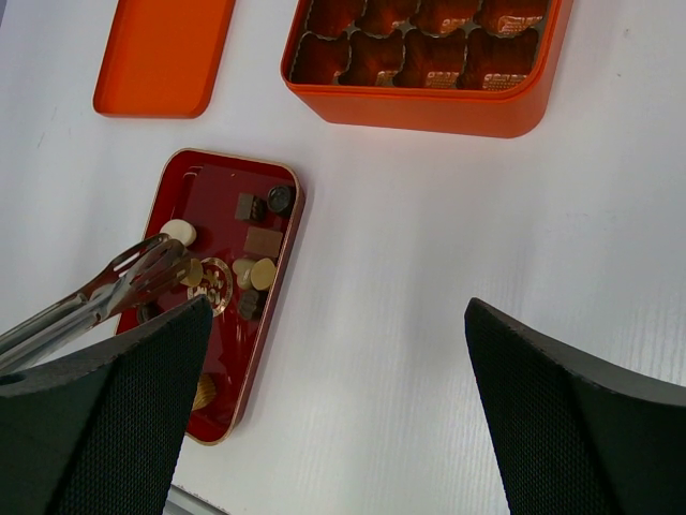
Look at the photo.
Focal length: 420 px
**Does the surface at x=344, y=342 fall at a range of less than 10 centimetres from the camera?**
No.

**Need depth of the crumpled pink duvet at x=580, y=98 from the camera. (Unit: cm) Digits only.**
No crumpled pink duvet in view.

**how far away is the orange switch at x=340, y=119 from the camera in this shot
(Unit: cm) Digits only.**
Not in this picture.

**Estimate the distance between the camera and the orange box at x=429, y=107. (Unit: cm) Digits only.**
27.1

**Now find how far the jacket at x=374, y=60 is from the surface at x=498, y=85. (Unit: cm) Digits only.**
No jacket in view.

